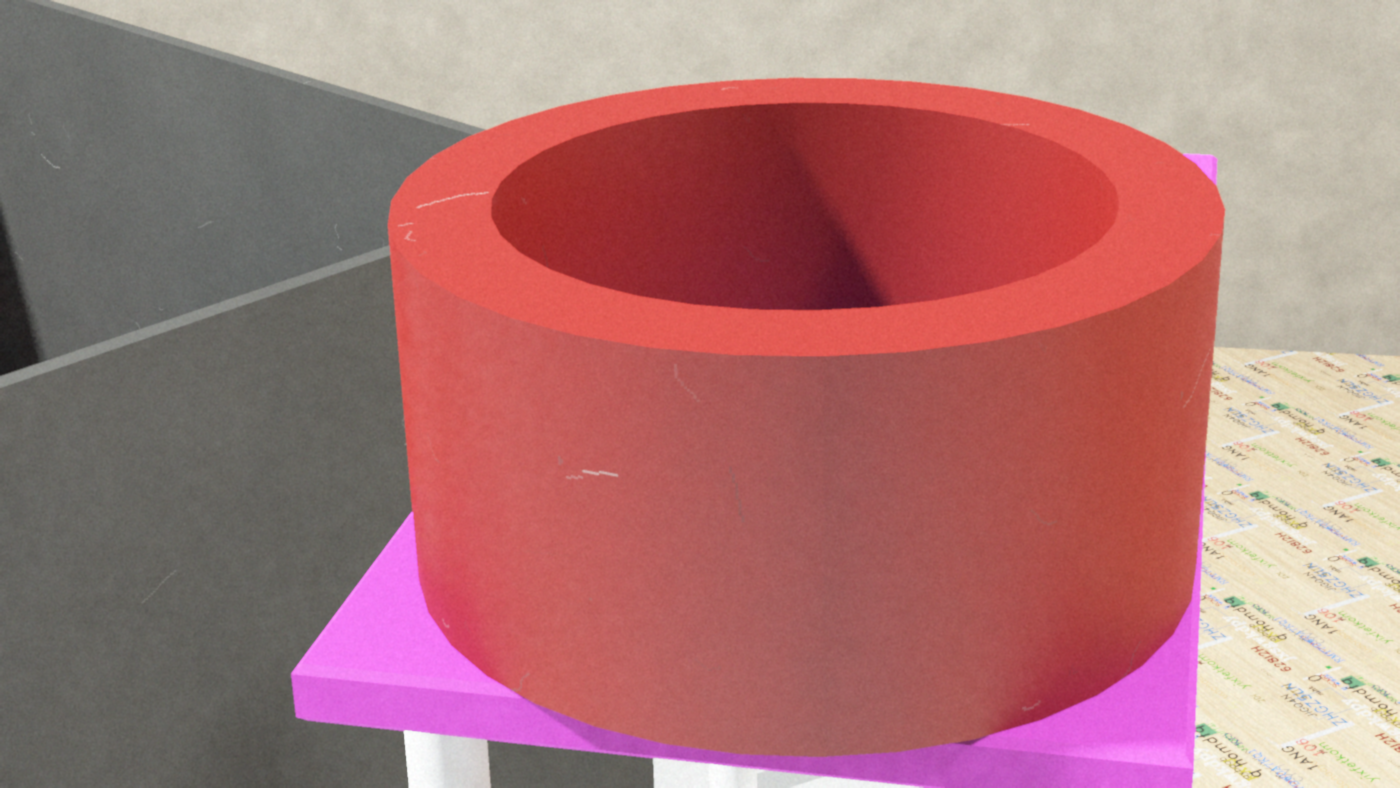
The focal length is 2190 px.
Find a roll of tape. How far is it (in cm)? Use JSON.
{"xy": [807, 445], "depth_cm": 22.5}
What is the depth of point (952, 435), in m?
0.227
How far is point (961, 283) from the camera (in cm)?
30.4
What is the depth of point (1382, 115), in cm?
285.7
